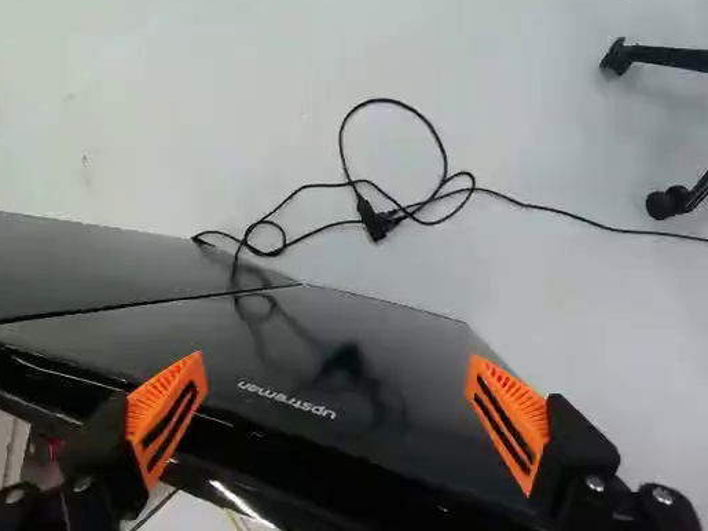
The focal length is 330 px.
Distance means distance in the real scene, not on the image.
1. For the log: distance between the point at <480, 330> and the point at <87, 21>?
1.692 metres.
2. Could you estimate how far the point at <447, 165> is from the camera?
0.943 metres.
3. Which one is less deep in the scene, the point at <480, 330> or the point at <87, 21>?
The point at <480, 330>.
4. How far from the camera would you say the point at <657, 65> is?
0.864 metres.
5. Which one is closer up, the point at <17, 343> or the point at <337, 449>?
The point at <337, 449>.
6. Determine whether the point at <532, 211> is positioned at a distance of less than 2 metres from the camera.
Yes.
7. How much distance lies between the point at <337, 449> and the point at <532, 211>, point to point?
0.907 metres.
